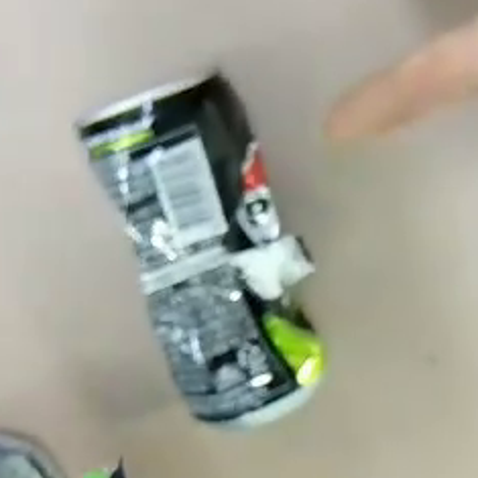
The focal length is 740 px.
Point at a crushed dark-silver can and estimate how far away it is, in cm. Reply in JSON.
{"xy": [202, 279], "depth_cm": 22.6}
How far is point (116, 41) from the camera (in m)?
0.24
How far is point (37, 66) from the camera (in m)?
0.24
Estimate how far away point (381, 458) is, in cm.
29.4
